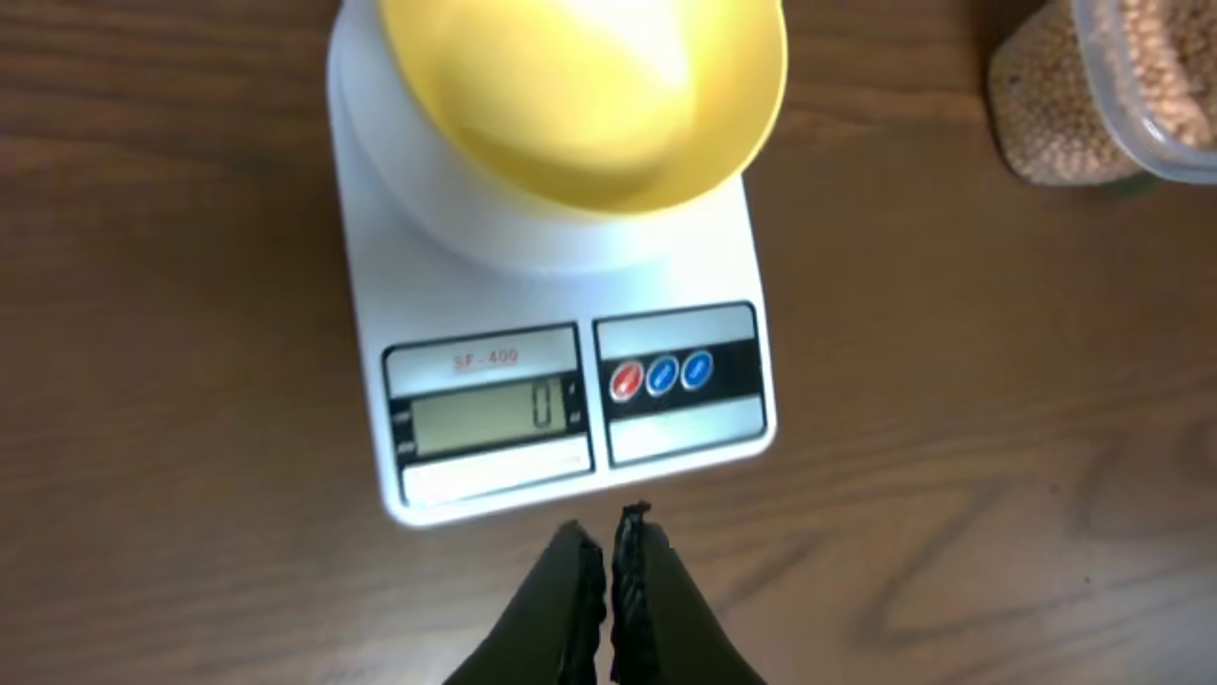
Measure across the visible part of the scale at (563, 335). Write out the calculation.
True size ≈ 15.0 cm
Edge pixels: (350, 268), (748, 215)
Size in pixels = √((748 - 350)² + (268 - 215)²) = 402 px
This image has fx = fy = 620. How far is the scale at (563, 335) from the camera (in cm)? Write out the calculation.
Distance from the camera = focal length × true size / size in pixels = 620 × 15.0 / 402 = 23.1 cm
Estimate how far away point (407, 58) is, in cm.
15.6
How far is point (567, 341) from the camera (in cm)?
22.3
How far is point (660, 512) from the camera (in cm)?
24.8
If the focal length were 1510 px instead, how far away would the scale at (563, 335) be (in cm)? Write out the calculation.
Distance from the camera = focal length × true size / size in pixels = 1510 × 15.0 / 402 = 56.3 cm
